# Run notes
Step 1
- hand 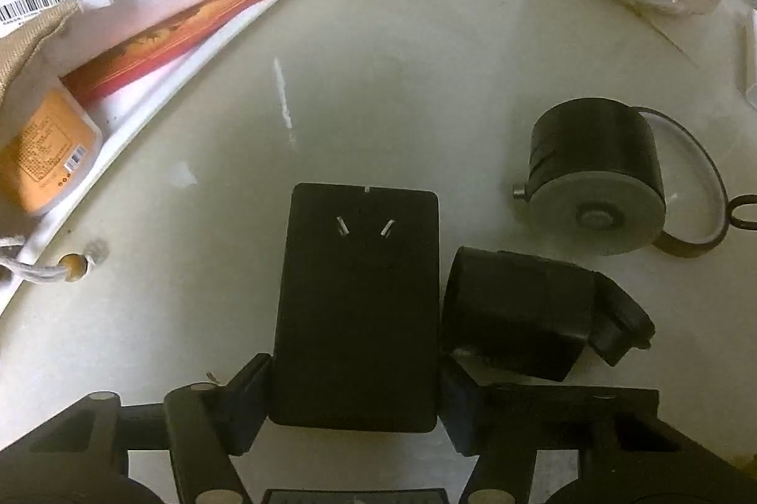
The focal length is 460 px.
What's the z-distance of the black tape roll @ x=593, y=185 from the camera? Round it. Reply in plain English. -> Maybe 0.15 m.
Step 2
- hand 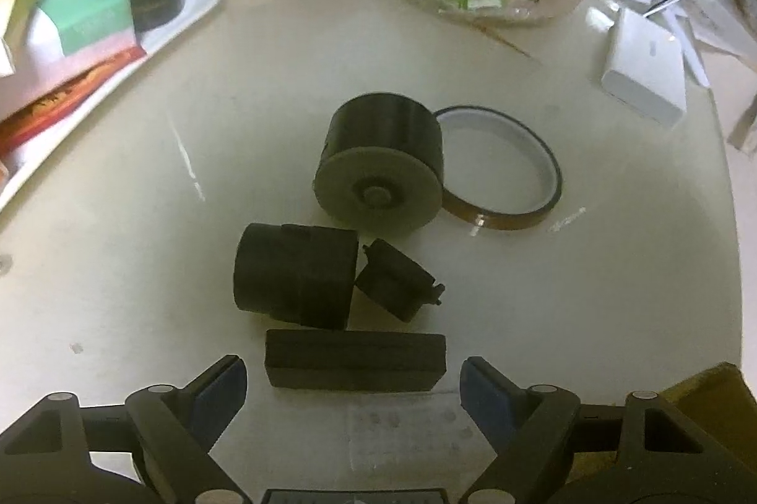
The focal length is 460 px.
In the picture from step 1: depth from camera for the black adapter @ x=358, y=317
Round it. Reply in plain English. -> Roughly 0.15 m.
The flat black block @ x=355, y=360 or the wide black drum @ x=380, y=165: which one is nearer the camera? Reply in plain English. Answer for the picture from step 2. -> The flat black block, I think.
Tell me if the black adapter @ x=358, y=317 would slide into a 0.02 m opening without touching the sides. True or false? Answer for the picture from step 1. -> False
